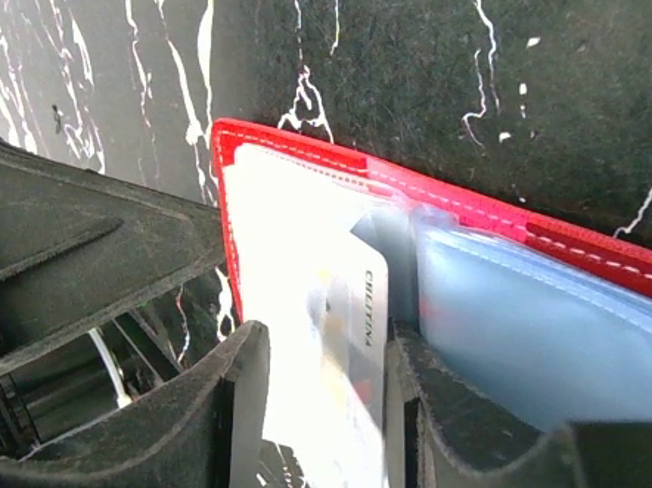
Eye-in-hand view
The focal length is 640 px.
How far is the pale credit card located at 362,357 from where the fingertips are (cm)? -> About 1.2 cm from the pale credit card located at 362,357.
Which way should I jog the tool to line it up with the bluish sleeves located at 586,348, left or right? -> Confirmed: right.
